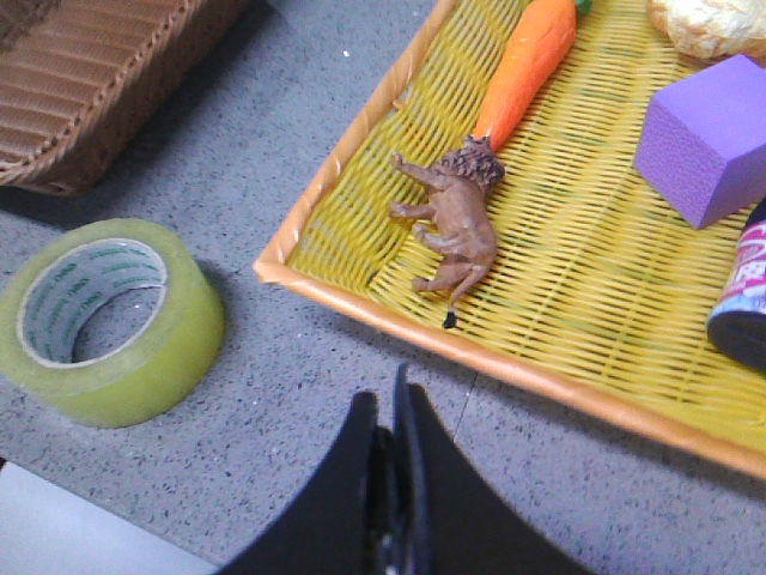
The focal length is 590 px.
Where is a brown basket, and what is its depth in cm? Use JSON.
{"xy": [89, 66], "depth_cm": 50.0}
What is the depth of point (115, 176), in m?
0.440
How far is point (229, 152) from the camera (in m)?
0.442
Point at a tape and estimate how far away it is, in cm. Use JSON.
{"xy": [102, 260], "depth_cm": 35.5}
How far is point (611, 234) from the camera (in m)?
0.354
